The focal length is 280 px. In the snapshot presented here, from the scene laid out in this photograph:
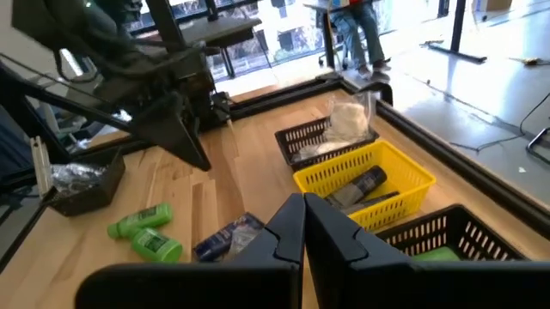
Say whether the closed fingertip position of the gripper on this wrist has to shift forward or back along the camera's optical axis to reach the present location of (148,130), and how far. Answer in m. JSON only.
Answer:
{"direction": "forward", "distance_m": 0.169}

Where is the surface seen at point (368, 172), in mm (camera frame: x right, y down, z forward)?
(130, 27, 413)

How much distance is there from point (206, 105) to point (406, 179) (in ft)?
1.641

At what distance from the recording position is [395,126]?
0.542 metres

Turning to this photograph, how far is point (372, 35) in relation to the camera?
269.5 centimetres

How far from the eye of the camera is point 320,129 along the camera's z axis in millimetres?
531

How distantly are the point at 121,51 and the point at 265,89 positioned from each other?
549 mm

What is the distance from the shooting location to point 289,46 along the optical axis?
3599mm

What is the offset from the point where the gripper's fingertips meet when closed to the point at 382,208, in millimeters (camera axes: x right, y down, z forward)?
(111, 46, 221)

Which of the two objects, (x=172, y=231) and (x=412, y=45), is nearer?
(x=172, y=231)

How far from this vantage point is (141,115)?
0.888ft

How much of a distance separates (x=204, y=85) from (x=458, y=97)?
2.225 metres

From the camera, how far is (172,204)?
0.494 metres

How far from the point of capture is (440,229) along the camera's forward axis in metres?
0.304

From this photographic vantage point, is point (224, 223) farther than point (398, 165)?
Yes

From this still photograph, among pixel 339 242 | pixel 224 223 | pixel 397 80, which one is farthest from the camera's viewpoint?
pixel 397 80

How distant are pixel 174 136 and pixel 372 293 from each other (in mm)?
276

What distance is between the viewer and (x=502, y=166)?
151.1cm

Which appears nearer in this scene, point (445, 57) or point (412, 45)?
point (445, 57)

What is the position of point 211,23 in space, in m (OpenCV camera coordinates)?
(-0.315, -0.598, 1.268)

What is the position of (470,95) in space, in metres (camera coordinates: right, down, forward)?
(1.495, -0.460, 2.173)

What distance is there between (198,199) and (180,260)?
12.4 centimetres

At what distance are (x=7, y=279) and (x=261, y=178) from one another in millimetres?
424

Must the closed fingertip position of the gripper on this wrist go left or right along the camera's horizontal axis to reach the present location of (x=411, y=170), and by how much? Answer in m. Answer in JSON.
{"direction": "right", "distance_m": 0.163}

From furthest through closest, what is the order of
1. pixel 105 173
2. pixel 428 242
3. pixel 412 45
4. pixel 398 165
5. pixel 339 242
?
pixel 412 45, pixel 105 173, pixel 398 165, pixel 428 242, pixel 339 242

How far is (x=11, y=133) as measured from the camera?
91.04 inches

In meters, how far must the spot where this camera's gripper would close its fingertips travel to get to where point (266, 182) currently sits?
0.384
